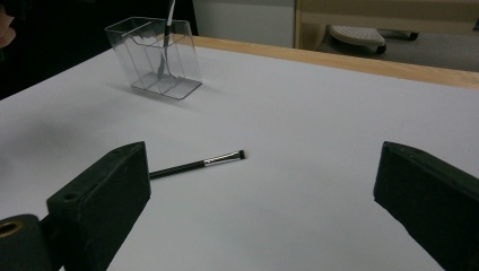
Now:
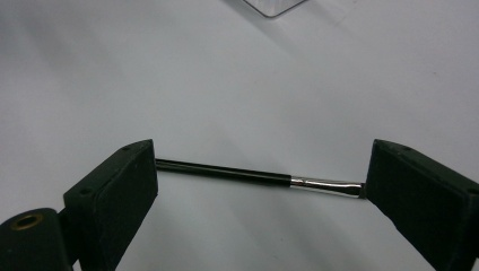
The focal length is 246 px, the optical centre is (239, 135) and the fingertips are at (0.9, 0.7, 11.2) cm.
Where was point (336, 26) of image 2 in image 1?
[218, 92]
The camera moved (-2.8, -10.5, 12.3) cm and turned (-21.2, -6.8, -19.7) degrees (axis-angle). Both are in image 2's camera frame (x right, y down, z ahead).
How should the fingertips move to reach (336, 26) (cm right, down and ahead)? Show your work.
Match in image 1: (218, 92)
Lens distortion: small
Without the rotation = (218, 92) rotated by (21.2, 6.8, 19.7) degrees = (281, -12)
Disparity in x = 281 - 336 = -55 px
Pixels from centre = 281 - 239 = 42 px
Depth = (focal length * move right - pixels from centre * move ahead) / disparity = (246 * (-2.8) - 42 * 12.3) / (-55) = (-688.8 - 516.6) / (-55) = -1205.4 / (-55) = 21.9 cm
Right of the camera = (x - centre x) * depth / focal length = (336 - 239) * 21.9 / 246 = 8.6 cm
Down from the camera = (y - centre y) * depth / focal length = (26 - 135) * 21.9 / 246 = -9.7 cm
Offset = (right, down, depth) - fingertips = (8.6, -9.7, 21.9) - (0.9, 0.7, 11.2) = (7.7, -10.4, 10.7) cm
Would the fingertips close on that exact spot? no
